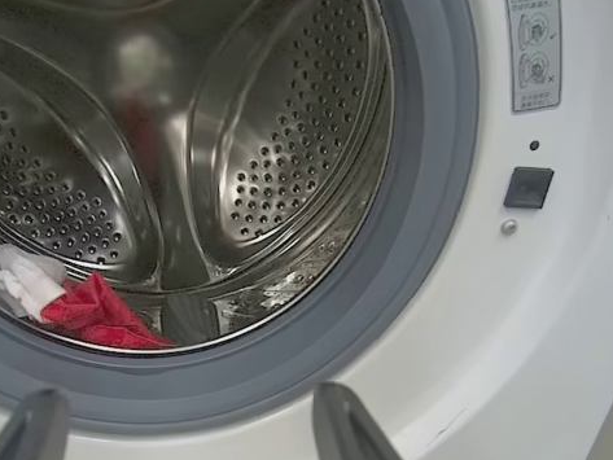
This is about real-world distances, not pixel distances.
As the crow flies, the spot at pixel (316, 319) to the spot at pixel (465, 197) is 4.3 inches.
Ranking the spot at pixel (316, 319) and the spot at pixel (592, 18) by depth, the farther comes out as the spot at pixel (316, 319).
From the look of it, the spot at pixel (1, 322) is 14.2 inches from the camera.
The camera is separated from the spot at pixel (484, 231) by 14.3 inches.
